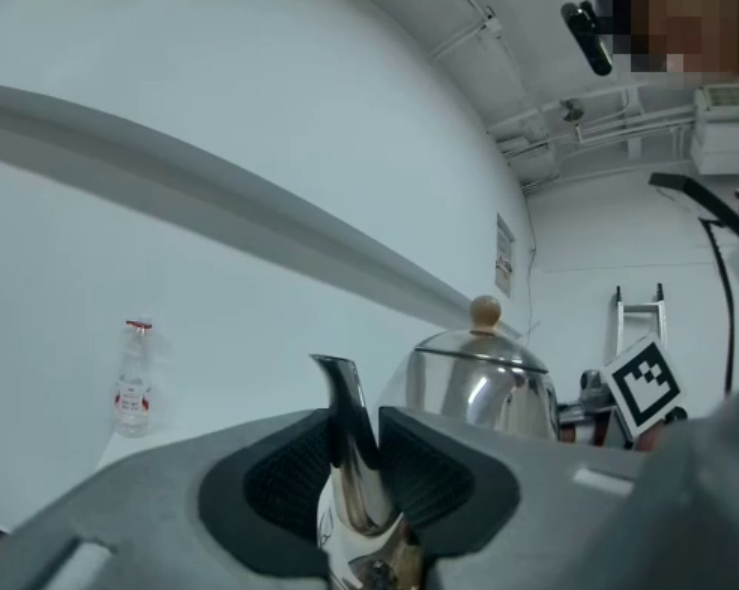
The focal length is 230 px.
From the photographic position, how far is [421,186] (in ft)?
2.82

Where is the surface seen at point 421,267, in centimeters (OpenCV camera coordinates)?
(19.2, -10.1, 83.1)

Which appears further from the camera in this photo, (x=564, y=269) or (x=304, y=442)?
(x=564, y=269)

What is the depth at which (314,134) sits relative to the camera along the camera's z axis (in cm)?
55.7

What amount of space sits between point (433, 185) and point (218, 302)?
92.3 cm

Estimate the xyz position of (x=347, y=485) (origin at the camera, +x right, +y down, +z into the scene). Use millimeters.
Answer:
(-10, 97, 93)

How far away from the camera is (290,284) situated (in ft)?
2.17

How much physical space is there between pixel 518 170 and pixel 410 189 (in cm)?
188.4

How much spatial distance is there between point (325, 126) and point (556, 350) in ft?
6.96

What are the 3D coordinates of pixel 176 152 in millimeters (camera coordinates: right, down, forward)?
(-448, -345, 381)

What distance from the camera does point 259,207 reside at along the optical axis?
599mm

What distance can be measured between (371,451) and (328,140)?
731mm

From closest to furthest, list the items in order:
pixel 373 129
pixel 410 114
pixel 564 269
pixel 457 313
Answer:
pixel 373 129, pixel 410 114, pixel 457 313, pixel 564 269

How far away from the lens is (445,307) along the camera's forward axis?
1.17m

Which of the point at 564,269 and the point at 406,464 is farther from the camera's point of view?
the point at 564,269

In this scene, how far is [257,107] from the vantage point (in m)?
0.45

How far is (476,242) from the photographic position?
1.16 meters

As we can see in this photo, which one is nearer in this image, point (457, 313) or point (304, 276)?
point (304, 276)

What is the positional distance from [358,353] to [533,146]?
2243mm

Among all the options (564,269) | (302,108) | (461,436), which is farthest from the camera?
(564,269)

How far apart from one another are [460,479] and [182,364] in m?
0.67

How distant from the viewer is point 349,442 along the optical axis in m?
0.10

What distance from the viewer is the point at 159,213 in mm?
430
